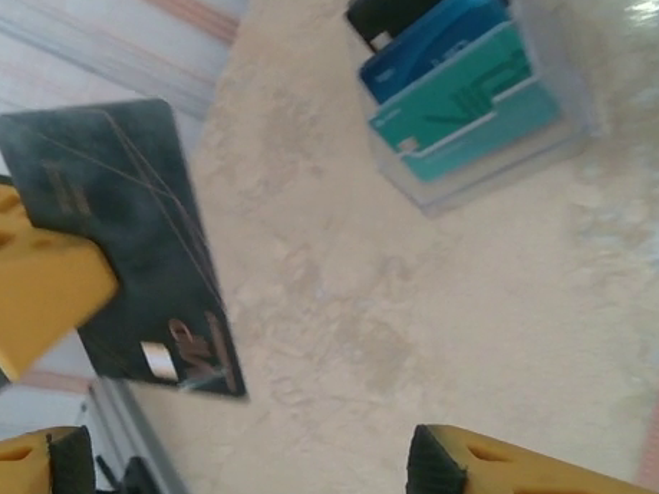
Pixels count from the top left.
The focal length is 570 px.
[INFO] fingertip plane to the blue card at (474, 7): 24 cm
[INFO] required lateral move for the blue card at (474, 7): right
